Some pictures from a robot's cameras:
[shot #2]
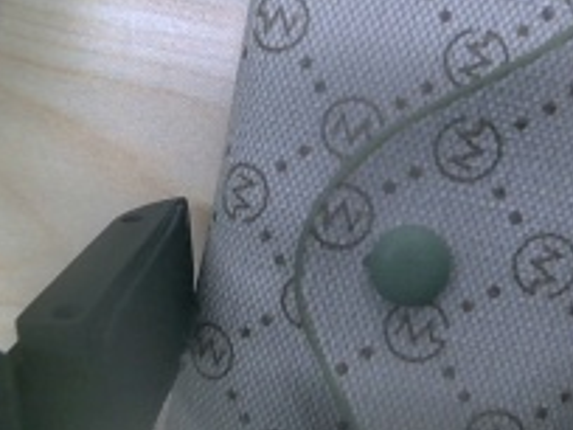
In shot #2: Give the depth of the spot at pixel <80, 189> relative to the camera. 11.1 centimeters
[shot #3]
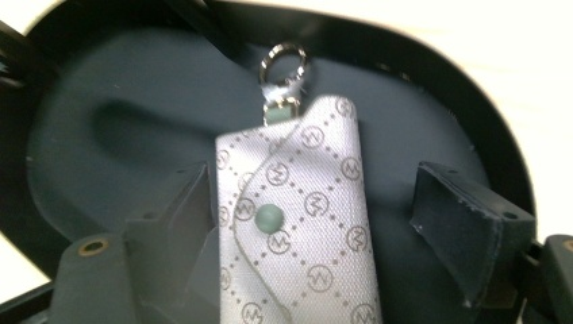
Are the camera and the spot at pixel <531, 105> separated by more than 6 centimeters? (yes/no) yes
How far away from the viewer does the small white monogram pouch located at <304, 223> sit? 10.2 centimeters
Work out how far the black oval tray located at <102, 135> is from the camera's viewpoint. 18.8 centimeters
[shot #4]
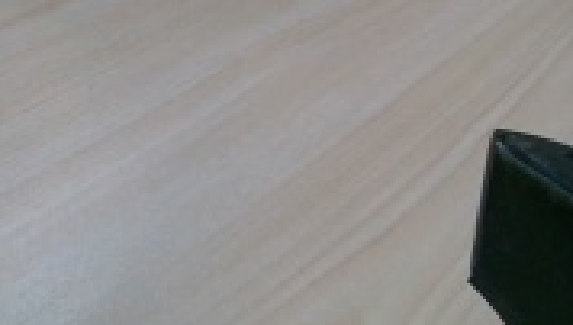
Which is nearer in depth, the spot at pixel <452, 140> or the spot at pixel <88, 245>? the spot at pixel <88, 245>
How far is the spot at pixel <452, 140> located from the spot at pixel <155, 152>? 9.6 centimeters
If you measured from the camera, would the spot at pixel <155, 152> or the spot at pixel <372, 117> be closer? the spot at pixel <155, 152>
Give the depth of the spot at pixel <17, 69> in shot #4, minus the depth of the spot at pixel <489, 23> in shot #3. 5.8 centimeters
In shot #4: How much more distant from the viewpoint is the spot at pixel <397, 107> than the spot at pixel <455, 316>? 3.5 centimeters
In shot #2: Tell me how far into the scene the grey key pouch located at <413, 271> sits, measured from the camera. 7.4 centimeters
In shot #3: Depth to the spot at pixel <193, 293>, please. 14.0 centimeters
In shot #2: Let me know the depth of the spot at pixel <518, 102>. 7.2 centimeters
